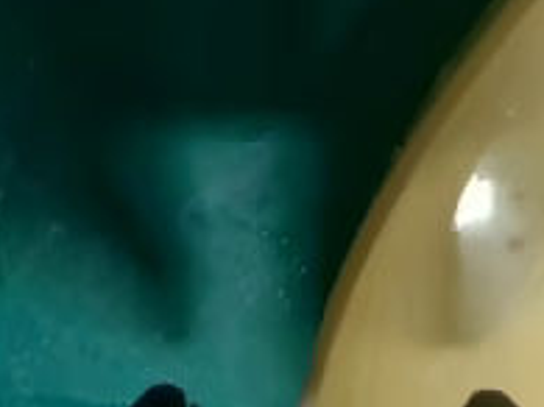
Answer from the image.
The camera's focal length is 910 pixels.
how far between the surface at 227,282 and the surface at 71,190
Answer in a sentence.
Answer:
Between the surface at 227,282 and the surface at 71,190, the distance is 2.0 centimetres.
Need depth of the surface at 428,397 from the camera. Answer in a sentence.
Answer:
As far as I can tell, the surface at 428,397 is 11.0 centimetres from the camera.
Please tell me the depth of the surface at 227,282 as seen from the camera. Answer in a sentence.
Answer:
From the viewpoint of this photo, the surface at 227,282 is 10.2 centimetres away.
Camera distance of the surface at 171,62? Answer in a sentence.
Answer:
The distance from the camera to the surface at 171,62 is 8.9 centimetres.
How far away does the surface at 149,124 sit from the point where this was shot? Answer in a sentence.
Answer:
The camera depth at the surface at 149,124 is 9.2 centimetres.
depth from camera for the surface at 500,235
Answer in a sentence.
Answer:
The distance between the camera and the surface at 500,235 comes out to 10.0 centimetres.
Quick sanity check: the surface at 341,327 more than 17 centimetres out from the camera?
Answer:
No
